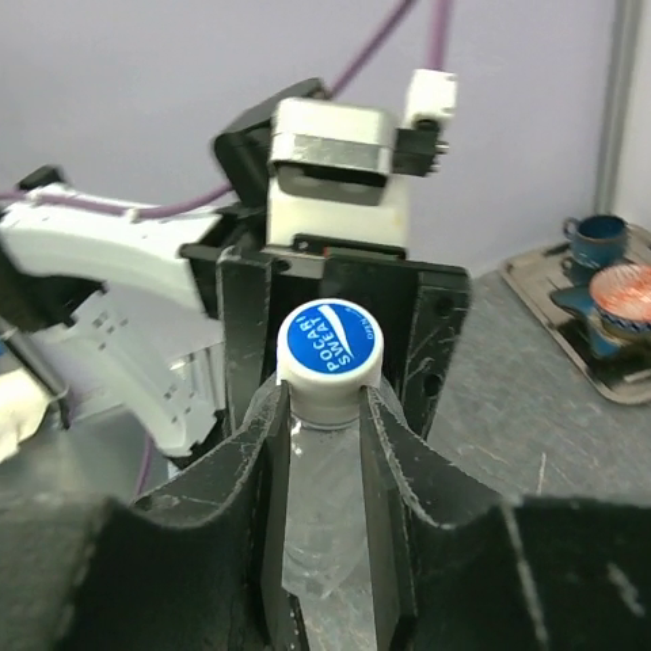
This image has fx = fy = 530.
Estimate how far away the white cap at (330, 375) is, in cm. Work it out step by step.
Physical size ≈ 3.7 cm
Edge pixels: (330, 299), (330, 425)
Apparent size = 425 − 299 = 126 px
Depth = focal length × physical size ÷ apparent size = 530 × 3.7 ÷ 126 = 15.6 cm
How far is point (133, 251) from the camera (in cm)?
36.5
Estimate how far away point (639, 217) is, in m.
0.921
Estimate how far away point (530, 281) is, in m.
0.876
